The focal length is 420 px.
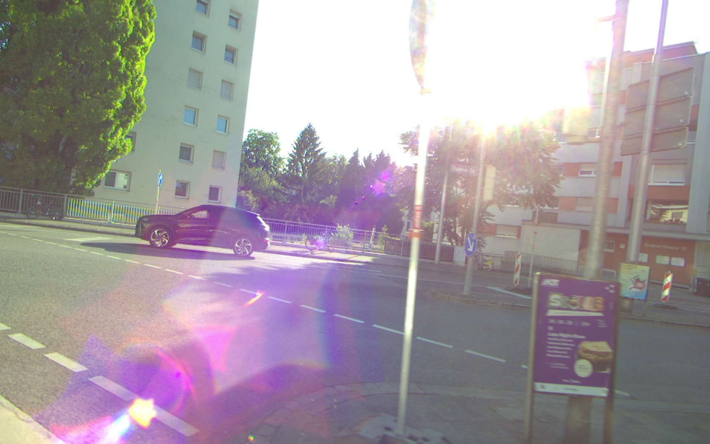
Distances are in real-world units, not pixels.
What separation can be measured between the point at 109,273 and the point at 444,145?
19.0m

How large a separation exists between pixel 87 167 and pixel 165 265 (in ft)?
48.4

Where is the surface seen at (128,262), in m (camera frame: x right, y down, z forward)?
(-5.09, 0.88, 9.22)

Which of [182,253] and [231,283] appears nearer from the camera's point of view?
[231,283]

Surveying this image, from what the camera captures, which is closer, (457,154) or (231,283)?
(231,283)

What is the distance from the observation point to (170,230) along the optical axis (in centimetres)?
1394

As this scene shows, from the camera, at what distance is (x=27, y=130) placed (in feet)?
61.0

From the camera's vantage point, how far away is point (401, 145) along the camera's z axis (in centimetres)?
2555

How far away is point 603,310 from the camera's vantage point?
10.9 ft

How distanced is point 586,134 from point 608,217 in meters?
0.66

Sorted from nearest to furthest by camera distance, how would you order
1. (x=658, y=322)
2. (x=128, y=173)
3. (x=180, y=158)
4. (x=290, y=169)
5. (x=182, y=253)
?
1. (x=658, y=322)
2. (x=182, y=253)
3. (x=128, y=173)
4. (x=180, y=158)
5. (x=290, y=169)

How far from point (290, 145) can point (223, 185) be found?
35.1 meters

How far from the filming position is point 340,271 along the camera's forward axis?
541 inches

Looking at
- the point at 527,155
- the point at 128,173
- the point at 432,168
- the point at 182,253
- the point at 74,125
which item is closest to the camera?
the point at 432,168

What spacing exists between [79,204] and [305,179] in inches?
1960

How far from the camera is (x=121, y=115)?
20709 mm

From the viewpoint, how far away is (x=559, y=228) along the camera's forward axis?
3510 centimetres

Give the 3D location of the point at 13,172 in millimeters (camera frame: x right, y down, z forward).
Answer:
(-16221, -2239, 19313)

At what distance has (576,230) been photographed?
34230 millimetres

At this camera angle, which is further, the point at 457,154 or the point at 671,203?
the point at 671,203

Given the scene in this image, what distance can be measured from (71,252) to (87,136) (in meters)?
12.0

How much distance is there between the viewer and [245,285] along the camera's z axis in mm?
8327

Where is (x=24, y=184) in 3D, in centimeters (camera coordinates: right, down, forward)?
(-1567, -171, 1928)
